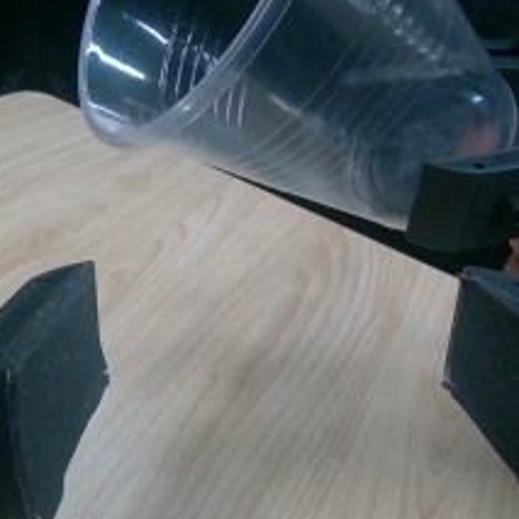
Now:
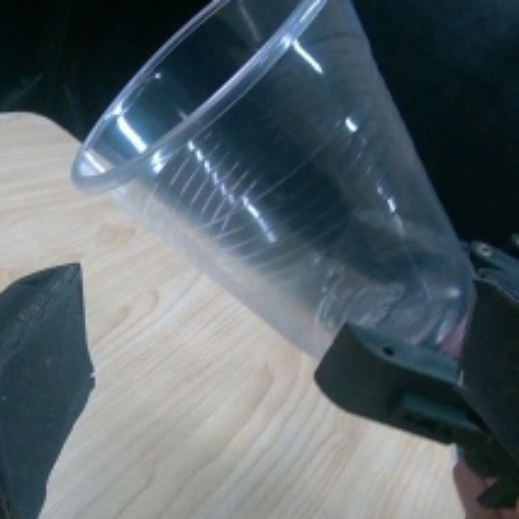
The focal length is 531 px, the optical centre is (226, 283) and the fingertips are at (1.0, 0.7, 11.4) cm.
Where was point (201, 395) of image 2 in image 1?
[240, 309]
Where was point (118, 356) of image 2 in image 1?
[160, 283]
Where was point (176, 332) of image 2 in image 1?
[210, 254]
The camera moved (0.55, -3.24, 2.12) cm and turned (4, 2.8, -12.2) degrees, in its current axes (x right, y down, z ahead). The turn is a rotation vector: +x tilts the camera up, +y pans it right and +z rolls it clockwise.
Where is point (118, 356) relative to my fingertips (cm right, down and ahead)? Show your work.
In image 1: (160, 283)
Lens distortion: small
Corrected for the turn = (160, 283) rotated by (-4, -2.8, 12.2) degrees = (131, 303)
Disparity in y = 303 - 356 = -53 px
Pixels from centre = 303 - 283 = 20 px
Depth = (focal length * move down - pixels from centre * move ahead) / disparity = (531 * (-3.24) - 20 * 2.12) / (-53) = (-1720.44 - 42.4) / (-53) = -1762.84 / (-53) = 33.3 cm
Right of the camera = (x - centre x) * depth / focal length = (118 - 226) * 33.3 / 531 = -6.8 cm
Down from the camera = (y - centre y) * depth / focal length = (356 - 283) * 33.3 / 531 = 4.6 cm
From the fingertips = (right, down, depth) - fingertips = (-6.8, 4.6, 33.3) - (1.0, 0.7, 11.4) = (-7.8, 3.9, 21.9) cm
If I closed now, would that point be between the fingertips? no
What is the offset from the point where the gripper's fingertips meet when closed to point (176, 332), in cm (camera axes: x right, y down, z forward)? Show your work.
In image 1: (210, 254)
Lens distortion: small
Corrected for the turn = (210, 254) rotated by (-4, -2.8, 12.2) degrees = (187, 285)
Disparity in y = 285 - 332 = -47 px
Pixels from centre = 285 - 283 = 2 px
Depth = (focal length * move down - pixels from centre * move ahead) / disparity = (531 * (-3.24) - 2 * 2.12) / (-47) = (-1720.44 - 4.24) / (-47) = -1724.68 / (-47) = 36.7 cm
Right of the camera = (x - centre x) * depth / focal length = (176 - 226) * 36.7 / 531 = -3.5 cm
Down from the camera = (y - centre y) * depth / focal length = (332 - 283) * 36.7 / 531 = 3.4 cm
From the fingertips = (right, down, depth) - fingertips = (-3.5, 3.4, 36.7) - (1.0, 0.7, 11.4) = (-4.5, 2.7, 25.3) cm
If I closed now, would that point be between the fingertips? no
